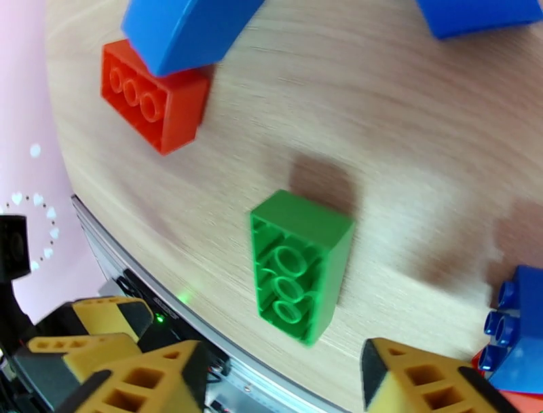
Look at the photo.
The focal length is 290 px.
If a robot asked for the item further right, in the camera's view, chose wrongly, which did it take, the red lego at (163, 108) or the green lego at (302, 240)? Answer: The red lego
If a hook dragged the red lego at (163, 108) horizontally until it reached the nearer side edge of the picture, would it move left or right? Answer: Left
